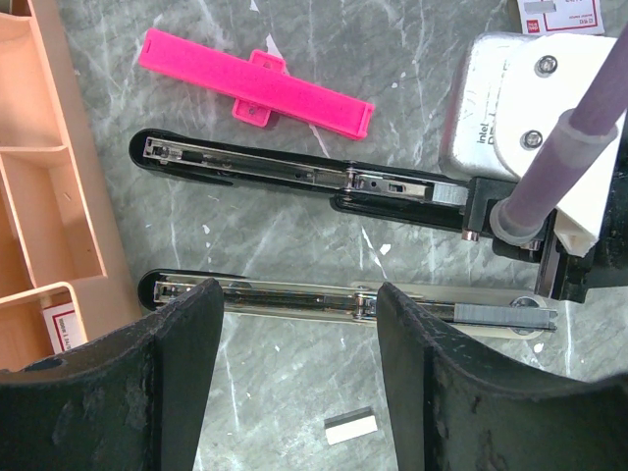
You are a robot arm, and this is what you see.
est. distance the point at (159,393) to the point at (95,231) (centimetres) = 19.3
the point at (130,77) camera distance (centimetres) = 29.6
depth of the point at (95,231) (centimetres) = 25.1
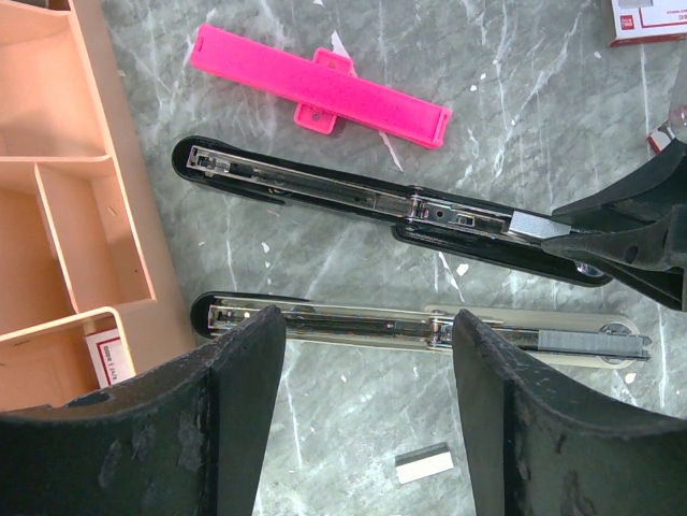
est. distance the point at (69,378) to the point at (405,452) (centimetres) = 20.5
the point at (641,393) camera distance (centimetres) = 30.3
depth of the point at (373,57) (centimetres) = 30.4
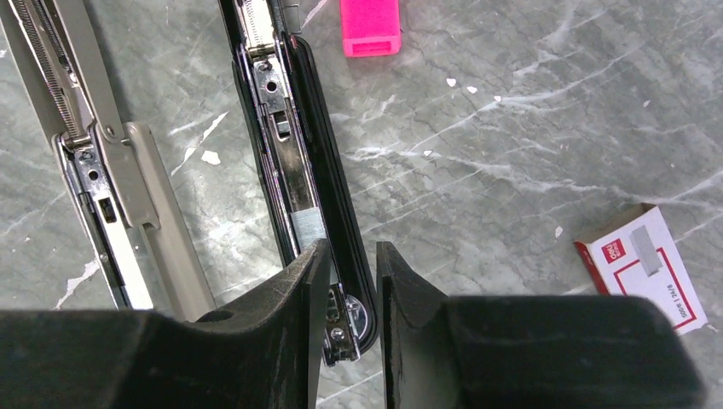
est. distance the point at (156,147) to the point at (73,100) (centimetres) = 3.6
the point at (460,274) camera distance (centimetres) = 19.0
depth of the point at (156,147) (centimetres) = 17.7
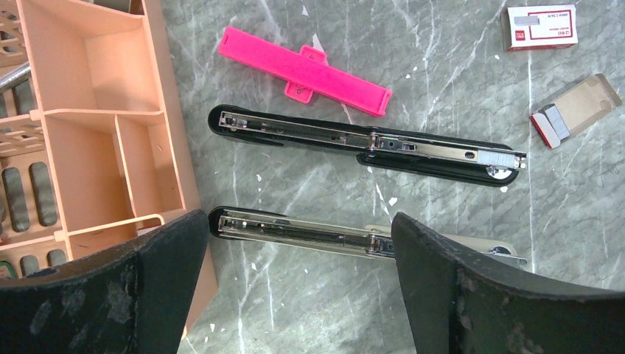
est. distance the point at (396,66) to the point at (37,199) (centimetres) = 35.5
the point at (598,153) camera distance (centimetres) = 31.7
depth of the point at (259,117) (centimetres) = 27.4
